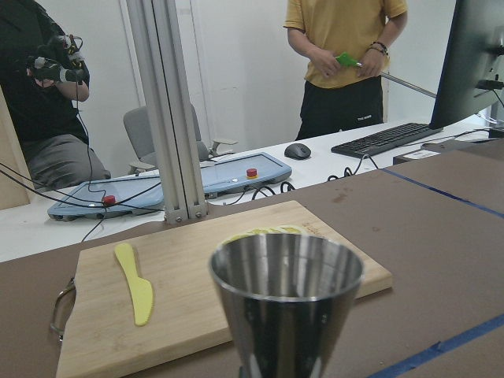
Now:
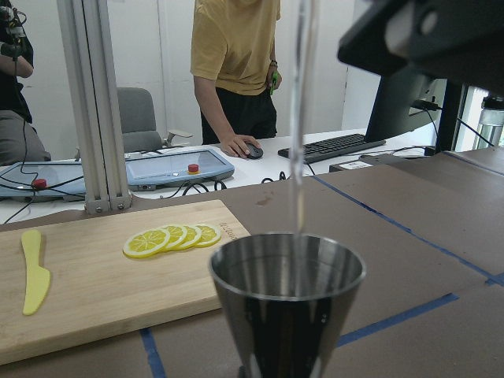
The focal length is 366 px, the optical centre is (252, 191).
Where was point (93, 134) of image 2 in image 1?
[169, 145]
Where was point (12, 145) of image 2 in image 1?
[76, 166]
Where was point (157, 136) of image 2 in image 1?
[203, 146]
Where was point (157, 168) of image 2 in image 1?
[216, 175]
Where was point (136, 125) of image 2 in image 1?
hidden
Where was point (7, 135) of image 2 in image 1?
[70, 157]
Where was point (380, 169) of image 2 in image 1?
[451, 156]
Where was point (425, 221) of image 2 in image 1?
out of view
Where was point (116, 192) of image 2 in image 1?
[193, 201]
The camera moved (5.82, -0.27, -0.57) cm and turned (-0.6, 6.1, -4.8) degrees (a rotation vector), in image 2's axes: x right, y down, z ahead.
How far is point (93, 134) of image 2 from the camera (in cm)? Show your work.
Same point in image 1: (169, 145)
Lens distortion: small
Corrected for the turn = (169, 145) rotated by (0.6, -6.1, 4.8) degrees = (131, 131)
Parallax in x = 131 − 93 = 38 px
Pixels from centre = 131 − 252 = -121 px
Depth = (focal length × move right − pixels from centre × move ahead) / parallax = (366 × 5.82 − (-121) × (-0.57)) / 38 = (2130.12 − 68.97) / 38 = 2061.15 / 38 = 54.2 cm
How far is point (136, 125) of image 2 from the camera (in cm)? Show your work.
Same point in image 1: hidden, so can't triangulate
Estimated depth ≈ 207.1 cm
